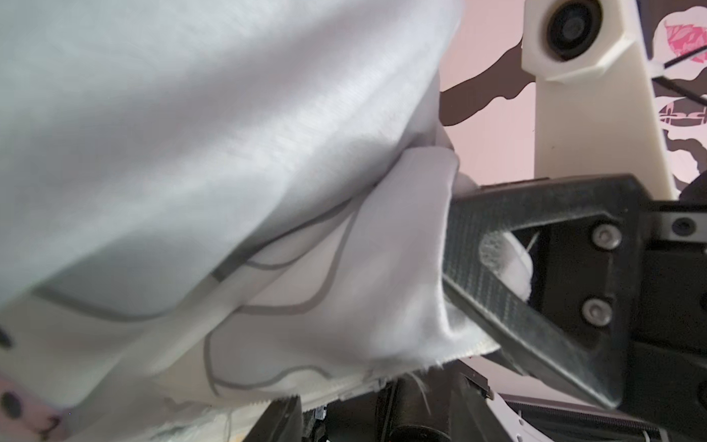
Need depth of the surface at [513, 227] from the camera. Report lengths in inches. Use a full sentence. Seen from the camera, the surface at [513, 227] lies at a depth of 3.3 in.
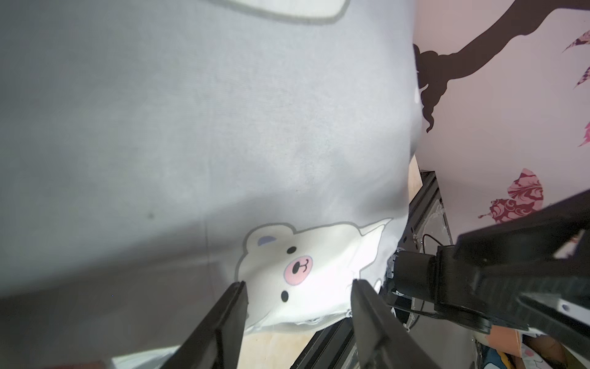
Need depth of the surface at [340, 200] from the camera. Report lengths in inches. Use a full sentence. Seen from the camera, the surface at [340, 200] lies at a depth of 5.1 in.
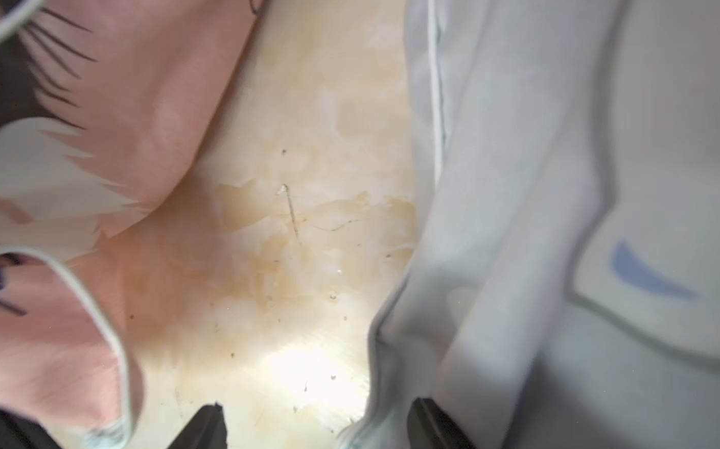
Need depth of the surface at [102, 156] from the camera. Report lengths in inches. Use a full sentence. Seen from the camera, the surface at [102, 156] lies at a depth of 5.3 in.
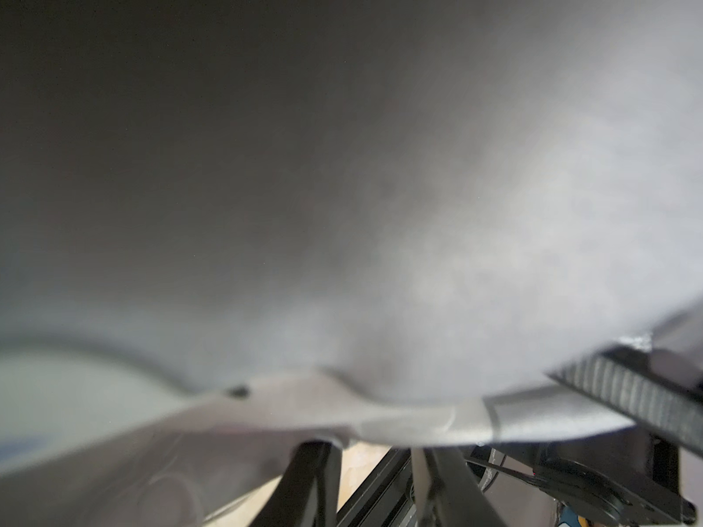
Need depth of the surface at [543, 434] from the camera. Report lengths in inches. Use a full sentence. Seen from the camera, the surface at [543, 434] lies at a depth of 2.6 in.
